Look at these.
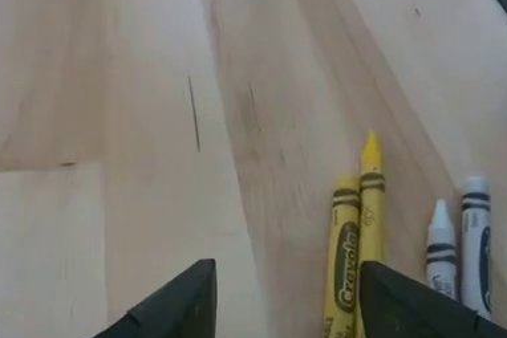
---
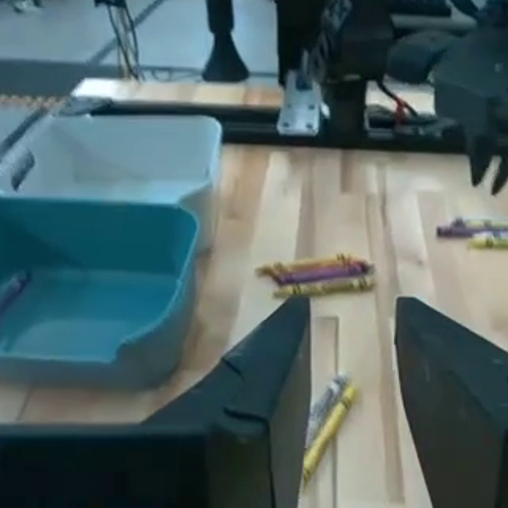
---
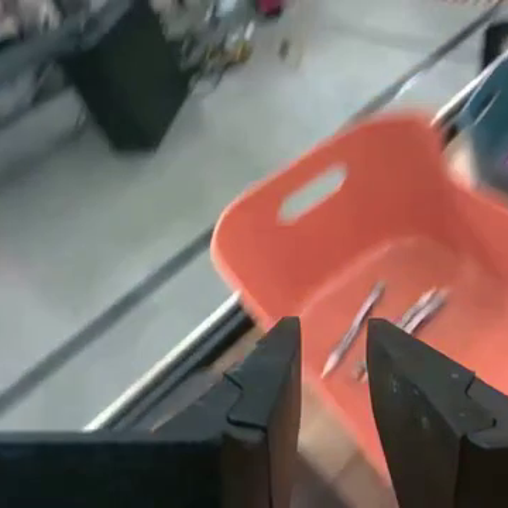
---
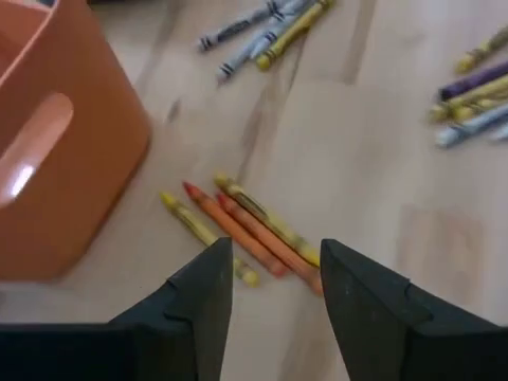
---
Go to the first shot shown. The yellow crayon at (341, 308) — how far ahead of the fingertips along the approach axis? 0.8 cm
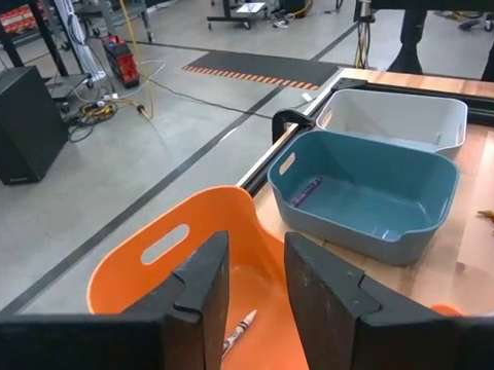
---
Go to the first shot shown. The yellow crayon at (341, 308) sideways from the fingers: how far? right 1.6 cm
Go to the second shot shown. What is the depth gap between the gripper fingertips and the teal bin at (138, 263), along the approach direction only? 32.7 cm
